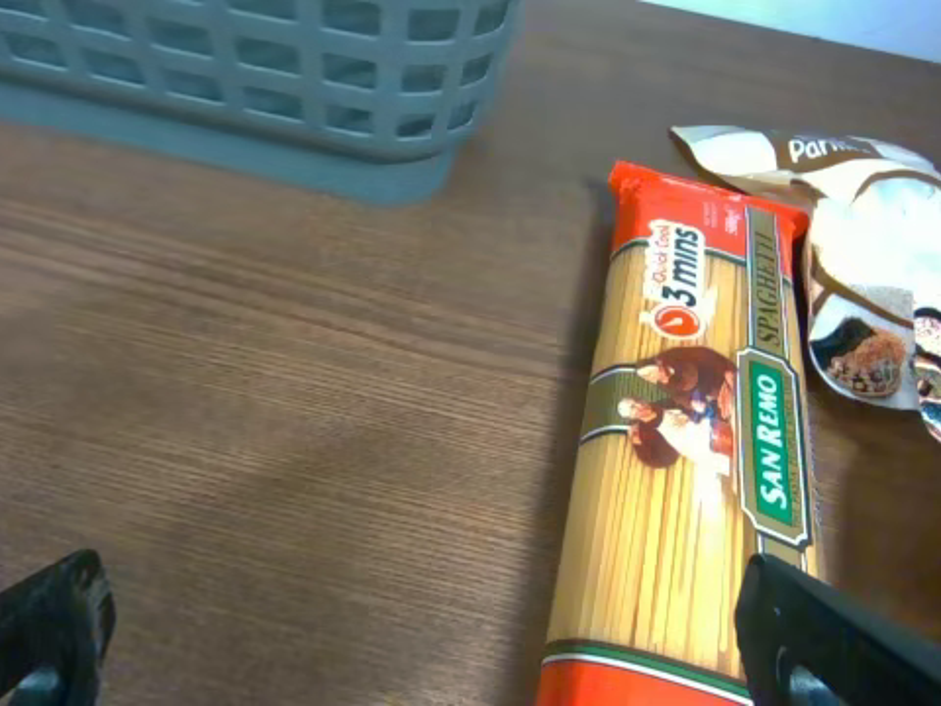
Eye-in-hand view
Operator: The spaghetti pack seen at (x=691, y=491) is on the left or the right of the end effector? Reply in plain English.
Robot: For the spaghetti pack seen at (x=691, y=491), it's right.
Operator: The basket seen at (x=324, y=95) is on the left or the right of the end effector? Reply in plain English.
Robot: For the basket seen at (x=324, y=95), it's left.
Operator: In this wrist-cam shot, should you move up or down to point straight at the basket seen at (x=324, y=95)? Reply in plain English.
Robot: Shift up, then it points at the basket seen at (x=324, y=95).
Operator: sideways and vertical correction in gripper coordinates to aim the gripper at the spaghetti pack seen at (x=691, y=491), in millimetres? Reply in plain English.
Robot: To line the gripper up with the spaghetti pack seen at (x=691, y=491) in its own frame, it should move 85 millimetres to the right and 55 millimetres down.
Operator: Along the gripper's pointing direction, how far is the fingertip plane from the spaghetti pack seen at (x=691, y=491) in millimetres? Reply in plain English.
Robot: Still 96 millimetres.
